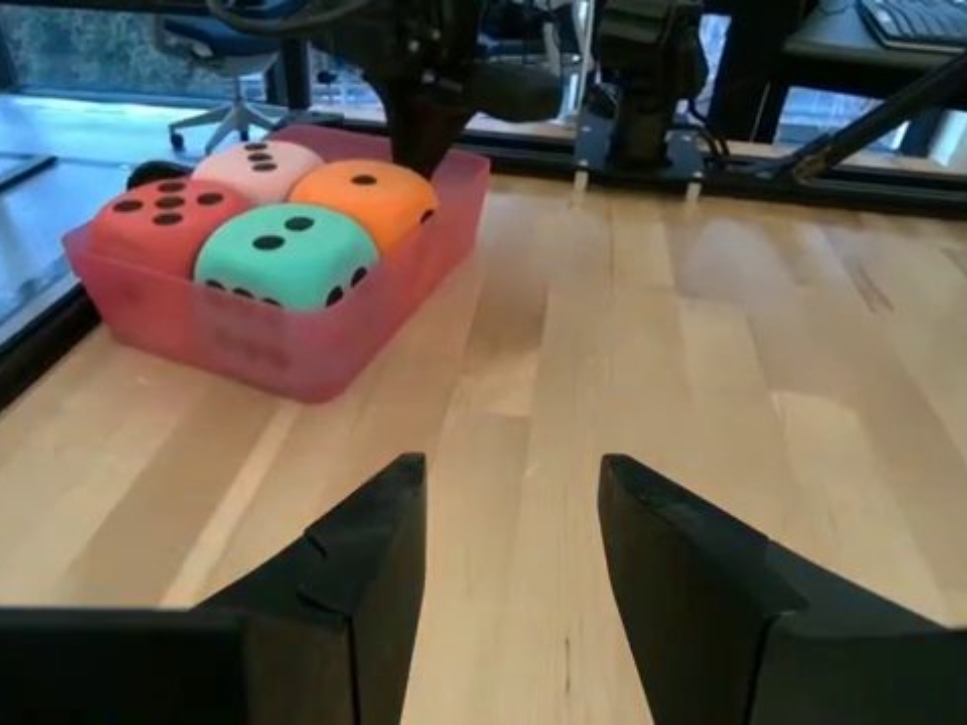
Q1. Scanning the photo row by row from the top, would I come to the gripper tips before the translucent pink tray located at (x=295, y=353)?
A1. No.

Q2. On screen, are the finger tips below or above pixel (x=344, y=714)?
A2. In the image, the finger tips are above pixel (x=344, y=714).

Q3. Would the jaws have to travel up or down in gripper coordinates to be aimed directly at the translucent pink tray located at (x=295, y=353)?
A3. It's down in the gripper's frame.

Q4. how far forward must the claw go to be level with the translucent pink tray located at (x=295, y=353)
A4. 22.8 centimetres forward.

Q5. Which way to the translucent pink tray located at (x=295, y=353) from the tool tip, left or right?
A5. Left, that's it.

